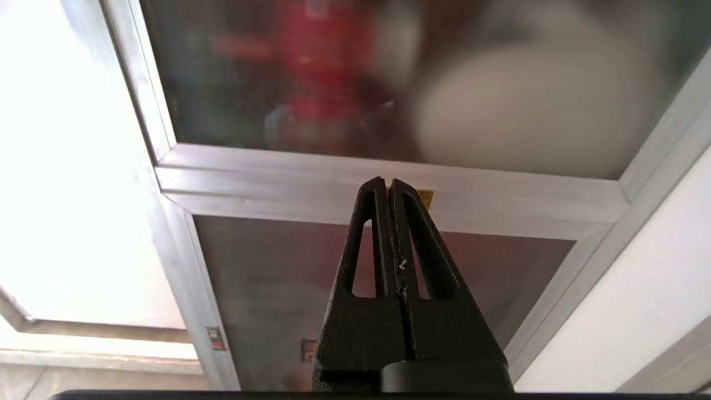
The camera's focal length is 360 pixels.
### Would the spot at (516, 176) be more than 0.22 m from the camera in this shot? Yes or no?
Yes.

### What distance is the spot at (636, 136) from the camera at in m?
Its depth is about 0.42 m.

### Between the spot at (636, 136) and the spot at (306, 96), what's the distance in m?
Just about 0.39 m.

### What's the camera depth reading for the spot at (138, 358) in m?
Roughly 1.13 m.

